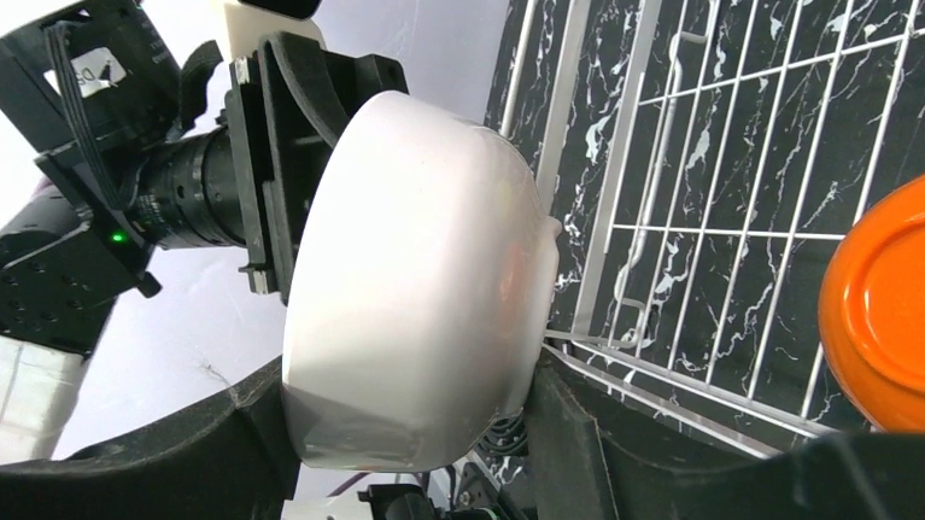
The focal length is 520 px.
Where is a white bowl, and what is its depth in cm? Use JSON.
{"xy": [427, 266], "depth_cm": 10.4}
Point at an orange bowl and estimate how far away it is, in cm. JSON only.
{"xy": [889, 278], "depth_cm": 16.0}
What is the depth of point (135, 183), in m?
0.246
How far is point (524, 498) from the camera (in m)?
0.508
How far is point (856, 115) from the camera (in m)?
0.268
